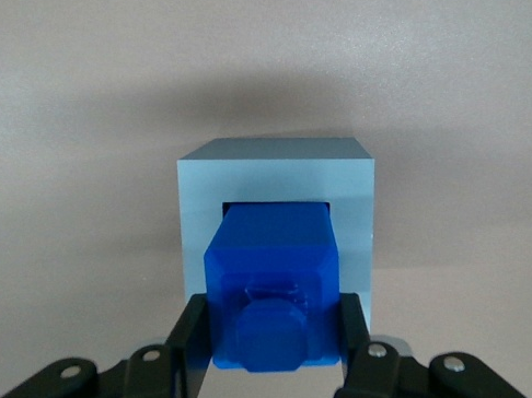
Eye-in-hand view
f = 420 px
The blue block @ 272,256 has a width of 43 millimetres.
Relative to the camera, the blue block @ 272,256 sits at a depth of 140 millimetres.
